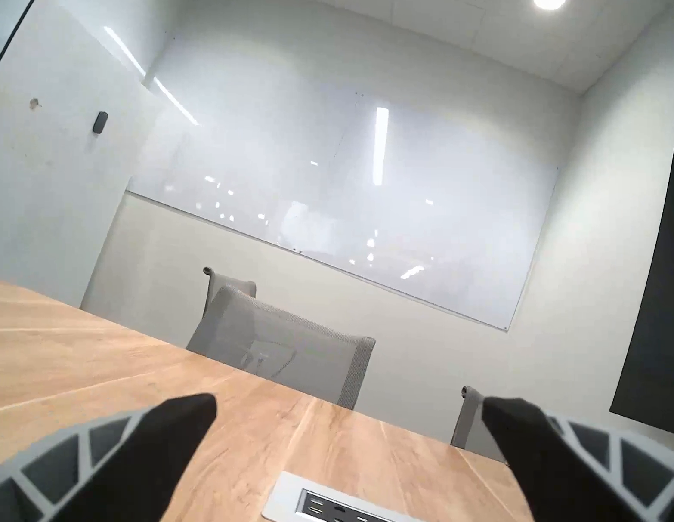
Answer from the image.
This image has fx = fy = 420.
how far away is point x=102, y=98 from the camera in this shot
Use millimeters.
2240 mm

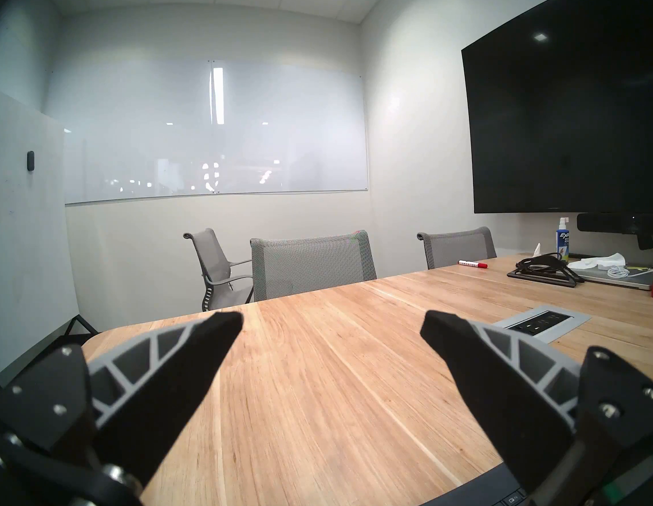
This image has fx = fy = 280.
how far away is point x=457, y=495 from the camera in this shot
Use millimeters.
190 mm

